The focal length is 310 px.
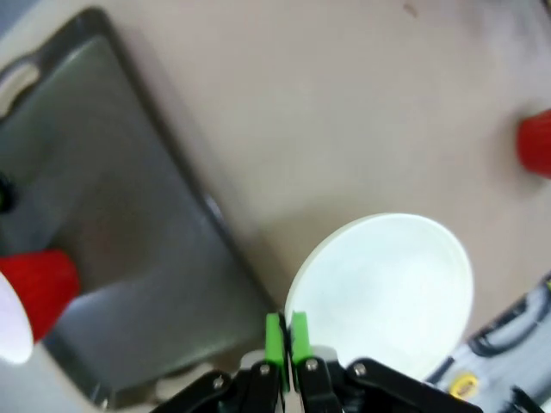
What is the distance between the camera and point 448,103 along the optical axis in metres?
0.250

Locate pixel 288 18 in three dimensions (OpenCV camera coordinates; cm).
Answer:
(1.7, -17.0, 23.6)

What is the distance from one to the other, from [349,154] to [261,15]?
0.146 m

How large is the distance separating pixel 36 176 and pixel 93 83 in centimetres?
10.8

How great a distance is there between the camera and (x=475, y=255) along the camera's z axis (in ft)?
0.895

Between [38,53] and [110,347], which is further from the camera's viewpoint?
[110,347]

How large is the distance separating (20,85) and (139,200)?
0.189 m

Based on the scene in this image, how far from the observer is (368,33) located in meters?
0.238

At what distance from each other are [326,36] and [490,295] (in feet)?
1.039

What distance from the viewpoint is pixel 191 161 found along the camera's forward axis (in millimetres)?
252

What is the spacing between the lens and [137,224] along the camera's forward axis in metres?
0.260

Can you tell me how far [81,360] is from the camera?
0.939ft

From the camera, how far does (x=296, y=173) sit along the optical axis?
25.8 centimetres

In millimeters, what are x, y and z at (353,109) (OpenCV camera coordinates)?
(72, -88, 250)

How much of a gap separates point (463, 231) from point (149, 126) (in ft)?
1.019

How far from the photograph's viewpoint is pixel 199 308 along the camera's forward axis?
0.279 metres

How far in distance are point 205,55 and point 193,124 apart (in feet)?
0.205

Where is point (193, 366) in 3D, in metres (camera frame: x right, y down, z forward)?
(-0.079, 0.161, 0.294)

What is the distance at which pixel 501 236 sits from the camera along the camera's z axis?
0.271 meters
